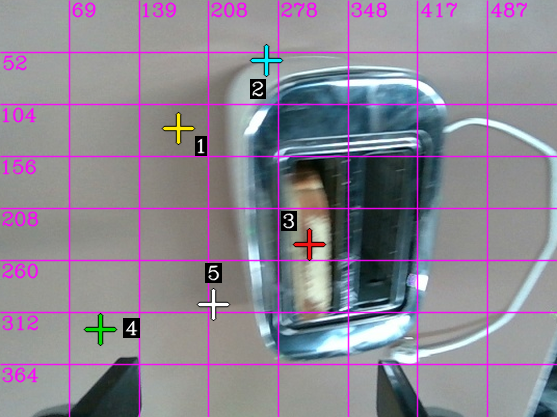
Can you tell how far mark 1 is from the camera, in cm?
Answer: 43.2 centimeters
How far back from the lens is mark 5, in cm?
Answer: 52.5 centimeters
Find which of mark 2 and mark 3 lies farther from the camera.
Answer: mark 2
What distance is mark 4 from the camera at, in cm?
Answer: 50.8 centimeters
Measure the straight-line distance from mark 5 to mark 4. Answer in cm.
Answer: 14.5 centimeters
